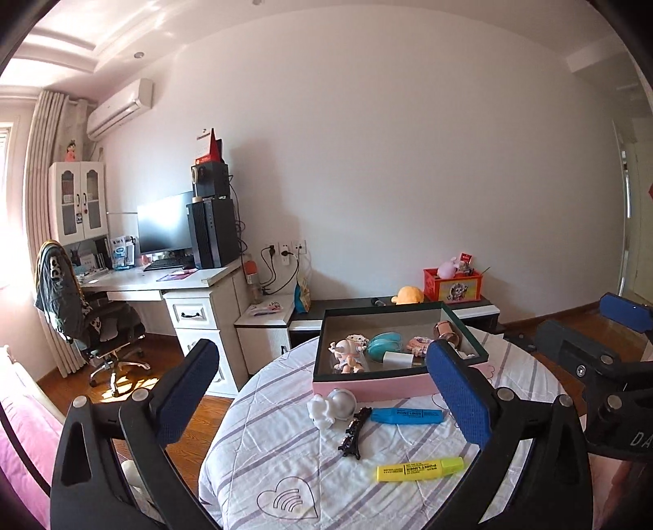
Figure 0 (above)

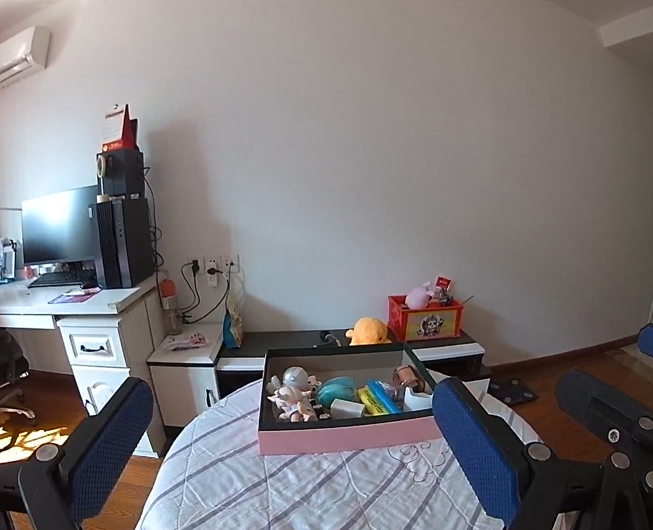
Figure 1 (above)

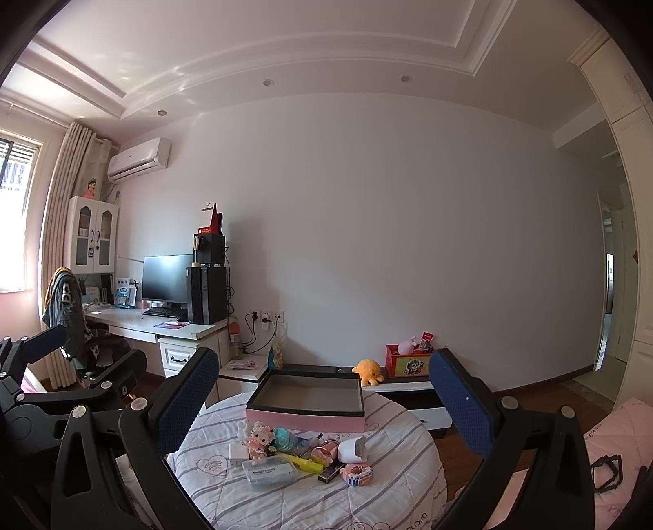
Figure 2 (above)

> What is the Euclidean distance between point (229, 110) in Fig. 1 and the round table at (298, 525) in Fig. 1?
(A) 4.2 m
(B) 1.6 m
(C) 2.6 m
(B)
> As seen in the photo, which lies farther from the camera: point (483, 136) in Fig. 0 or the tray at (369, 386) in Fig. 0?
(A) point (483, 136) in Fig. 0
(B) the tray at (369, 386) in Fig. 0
(A)
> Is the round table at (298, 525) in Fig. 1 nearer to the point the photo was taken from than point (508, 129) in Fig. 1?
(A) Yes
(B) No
(A)
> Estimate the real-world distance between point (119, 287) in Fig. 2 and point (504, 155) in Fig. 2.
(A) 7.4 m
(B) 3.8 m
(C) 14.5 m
(B)
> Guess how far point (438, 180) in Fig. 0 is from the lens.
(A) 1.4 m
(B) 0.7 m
(A)
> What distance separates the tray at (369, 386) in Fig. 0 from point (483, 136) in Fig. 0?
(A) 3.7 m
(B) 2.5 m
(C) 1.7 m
(C)
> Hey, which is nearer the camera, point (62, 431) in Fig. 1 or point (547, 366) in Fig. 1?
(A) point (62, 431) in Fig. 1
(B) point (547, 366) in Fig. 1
(A)
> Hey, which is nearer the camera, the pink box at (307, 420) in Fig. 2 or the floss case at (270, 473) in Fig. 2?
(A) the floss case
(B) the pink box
(A)
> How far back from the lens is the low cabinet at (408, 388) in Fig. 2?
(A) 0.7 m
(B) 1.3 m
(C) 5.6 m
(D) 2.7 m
(B)
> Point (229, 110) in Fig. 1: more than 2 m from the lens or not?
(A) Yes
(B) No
(B)
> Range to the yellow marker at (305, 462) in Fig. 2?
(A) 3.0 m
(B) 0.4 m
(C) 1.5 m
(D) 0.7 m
(B)
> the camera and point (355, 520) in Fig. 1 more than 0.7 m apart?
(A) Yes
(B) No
(B)
